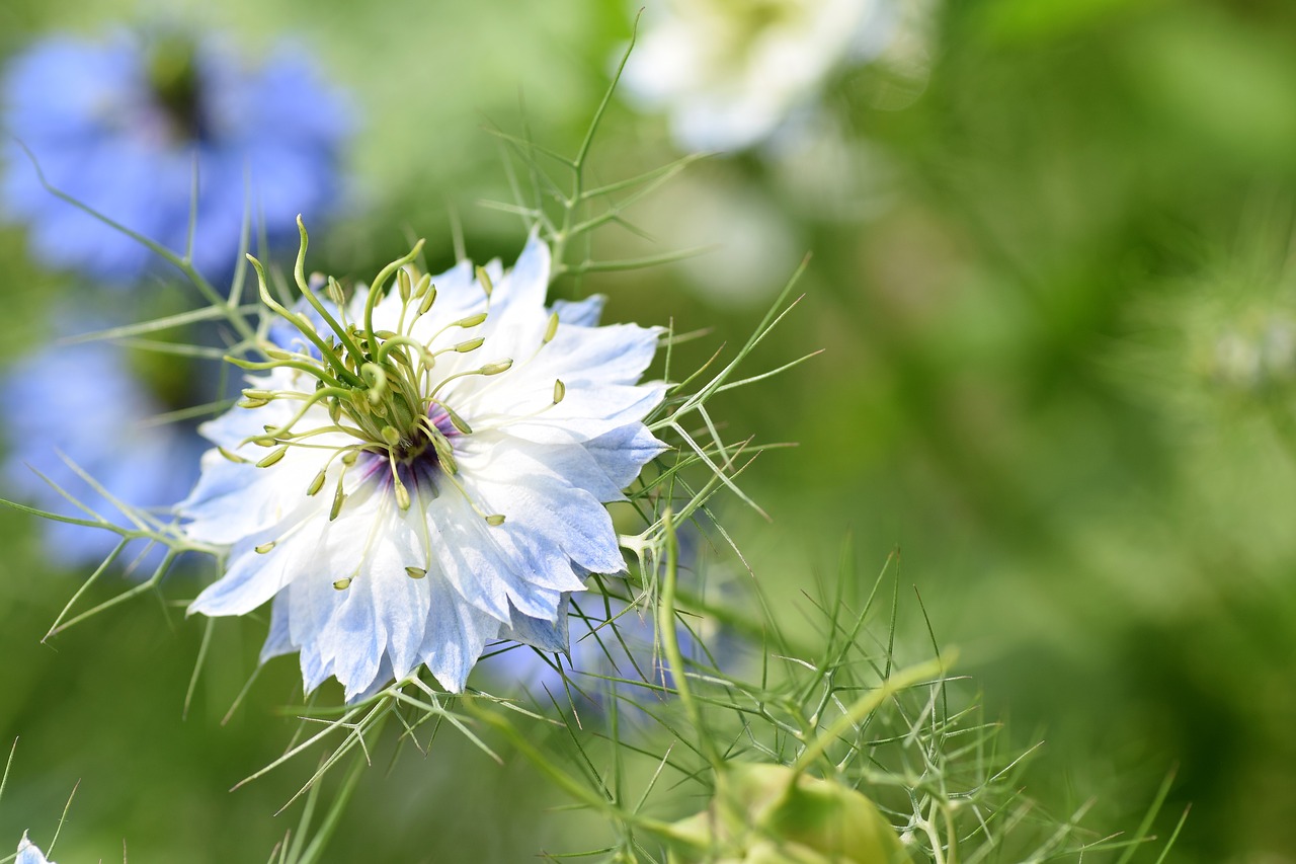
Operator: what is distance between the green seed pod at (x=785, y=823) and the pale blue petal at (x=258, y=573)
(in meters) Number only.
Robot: 0.051
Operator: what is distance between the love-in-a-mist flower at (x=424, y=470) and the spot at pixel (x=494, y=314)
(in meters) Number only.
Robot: 0.015
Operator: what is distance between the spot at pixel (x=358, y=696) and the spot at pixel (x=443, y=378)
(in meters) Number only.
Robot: 0.028
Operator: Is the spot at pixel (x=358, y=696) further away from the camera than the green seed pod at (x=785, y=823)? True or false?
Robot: true
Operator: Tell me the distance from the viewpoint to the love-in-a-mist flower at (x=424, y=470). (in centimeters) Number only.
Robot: 15.1
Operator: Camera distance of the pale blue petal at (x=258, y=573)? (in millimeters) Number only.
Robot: 149
